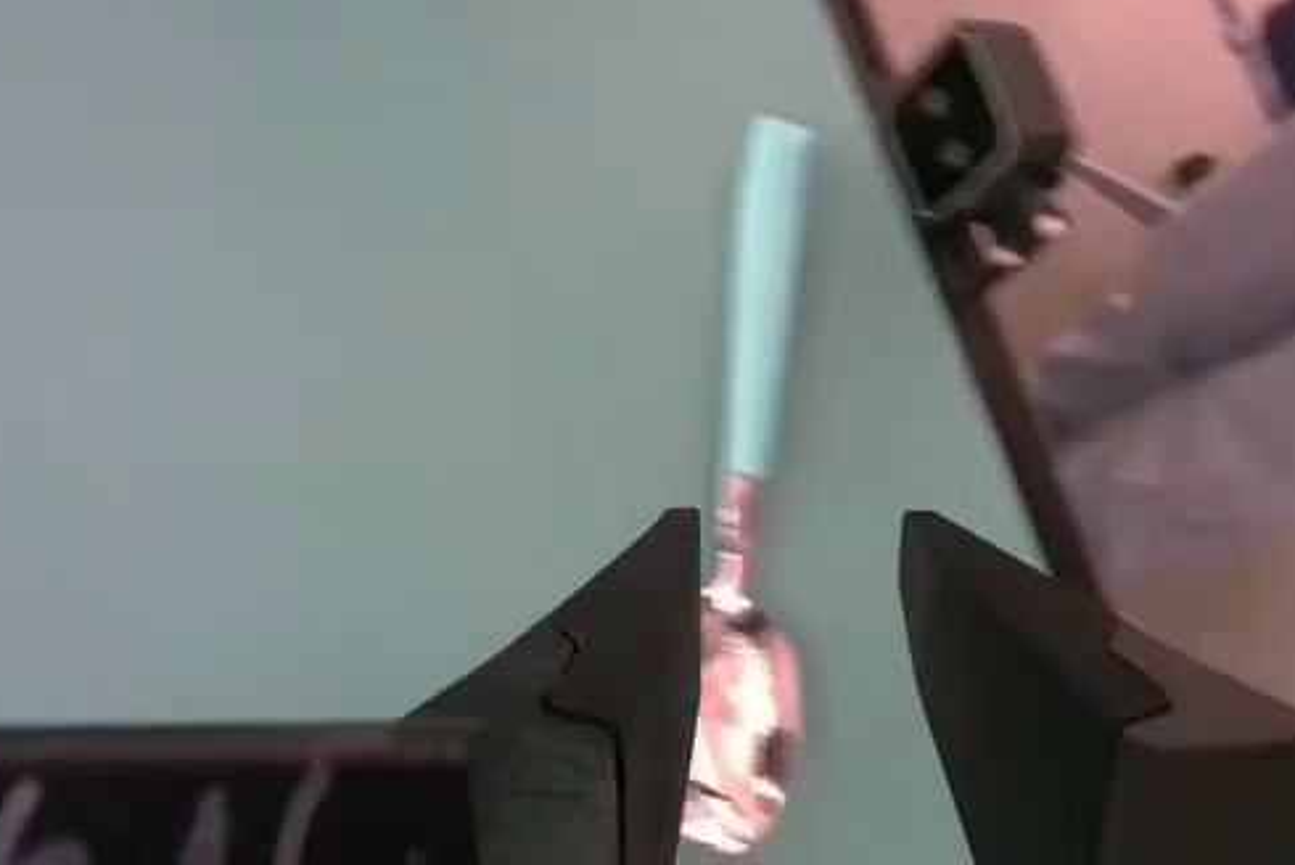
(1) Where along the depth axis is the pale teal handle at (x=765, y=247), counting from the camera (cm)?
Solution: 24.2 cm.
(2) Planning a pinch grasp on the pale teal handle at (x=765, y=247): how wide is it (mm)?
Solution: 19 mm.
